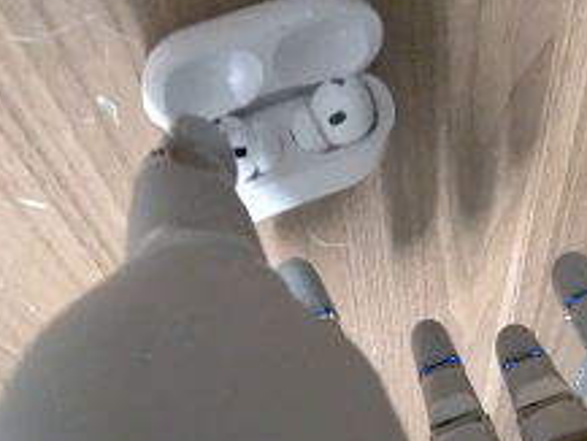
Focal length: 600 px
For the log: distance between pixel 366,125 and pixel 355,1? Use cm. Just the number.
3

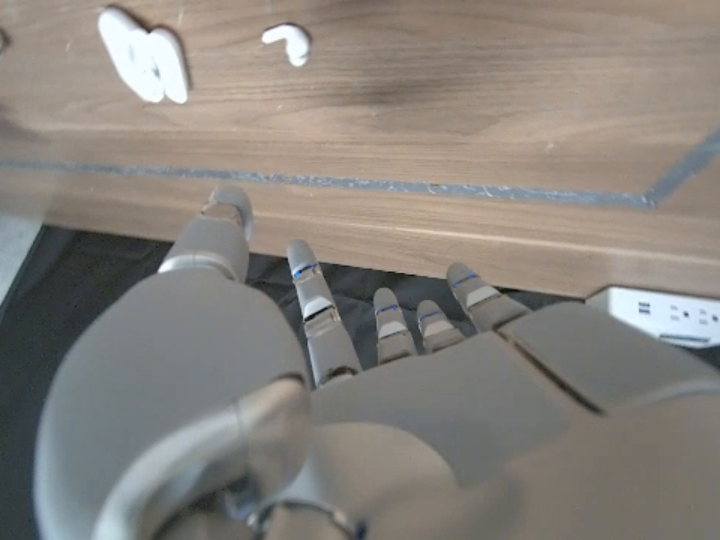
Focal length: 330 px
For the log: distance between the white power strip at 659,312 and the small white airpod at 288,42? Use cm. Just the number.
55

